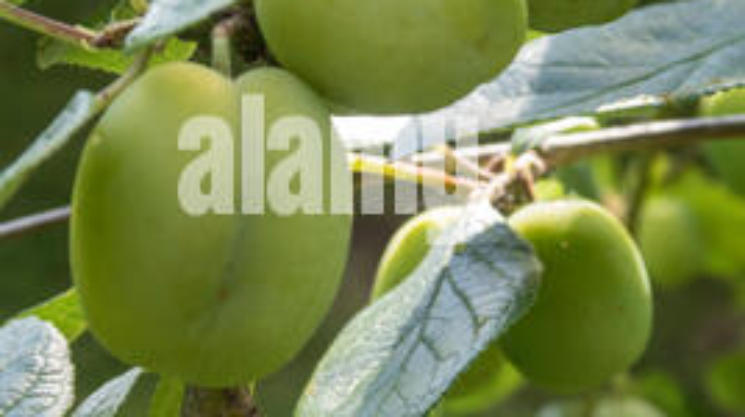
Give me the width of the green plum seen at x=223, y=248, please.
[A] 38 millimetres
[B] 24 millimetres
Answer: A
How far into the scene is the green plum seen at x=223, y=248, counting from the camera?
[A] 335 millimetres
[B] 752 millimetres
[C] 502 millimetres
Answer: A
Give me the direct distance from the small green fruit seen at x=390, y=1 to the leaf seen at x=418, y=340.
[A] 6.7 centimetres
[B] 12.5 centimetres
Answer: A
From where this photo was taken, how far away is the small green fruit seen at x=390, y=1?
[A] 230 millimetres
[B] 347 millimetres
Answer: B
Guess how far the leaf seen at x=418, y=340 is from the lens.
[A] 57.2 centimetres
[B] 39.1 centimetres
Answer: B
